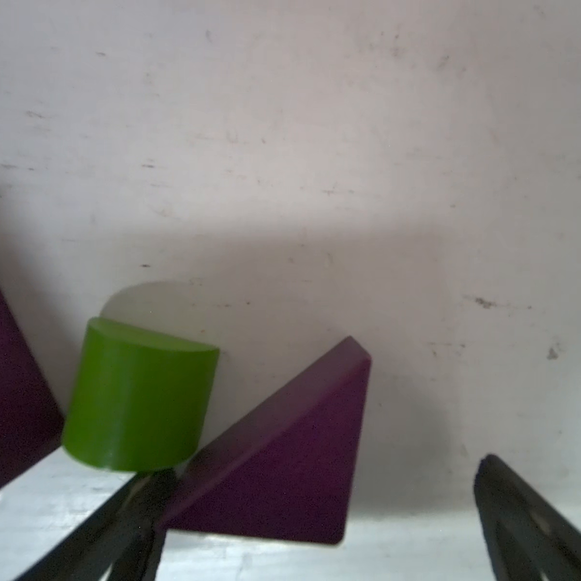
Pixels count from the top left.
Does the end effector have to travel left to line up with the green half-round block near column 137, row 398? yes
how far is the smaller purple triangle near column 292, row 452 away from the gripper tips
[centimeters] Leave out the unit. 2.8
